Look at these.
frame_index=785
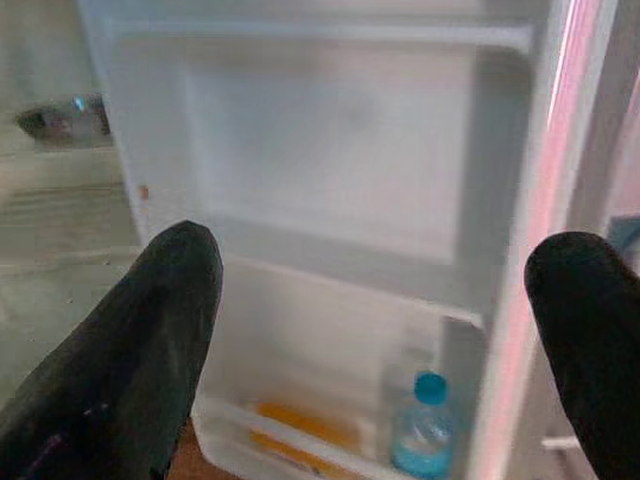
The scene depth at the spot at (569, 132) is 261 millimetres.
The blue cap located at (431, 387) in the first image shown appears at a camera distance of 426 millimetres.
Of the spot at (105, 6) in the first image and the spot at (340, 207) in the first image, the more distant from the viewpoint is the spot at (340, 207) in the first image.
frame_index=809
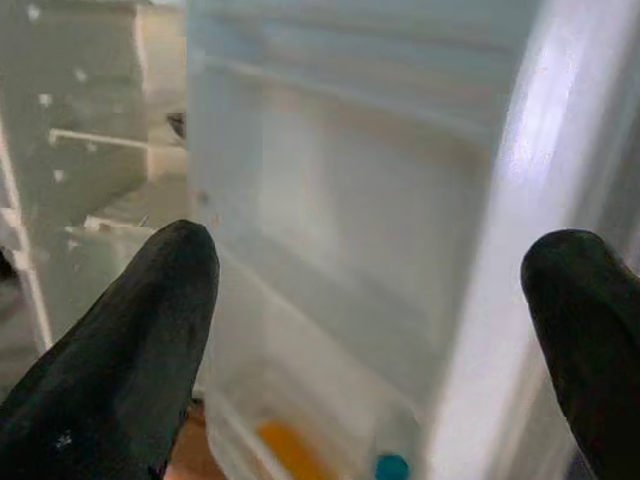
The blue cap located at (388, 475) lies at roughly 407 millimetres from the camera.
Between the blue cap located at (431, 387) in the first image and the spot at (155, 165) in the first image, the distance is 321 millimetres.
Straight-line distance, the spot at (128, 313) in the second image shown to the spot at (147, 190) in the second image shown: 988 millimetres.
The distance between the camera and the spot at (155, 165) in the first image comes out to 436 millimetres.
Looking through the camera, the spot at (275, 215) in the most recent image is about 533 millimetres away.
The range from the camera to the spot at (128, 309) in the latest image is 70 millimetres.
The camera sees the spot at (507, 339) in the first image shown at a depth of 322 millimetres.
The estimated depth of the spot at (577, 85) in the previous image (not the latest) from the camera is 249 millimetres.
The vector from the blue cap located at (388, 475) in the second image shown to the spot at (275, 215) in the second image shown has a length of 284 millimetres.
